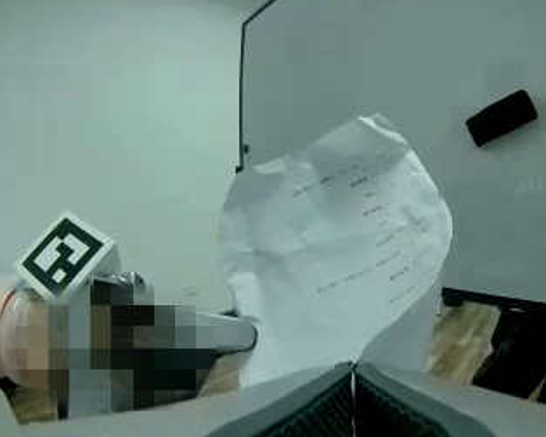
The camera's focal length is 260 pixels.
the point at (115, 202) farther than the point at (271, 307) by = 69.6 inches.
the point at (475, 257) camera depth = 15.1 inches.
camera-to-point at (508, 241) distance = 13.0 inches.
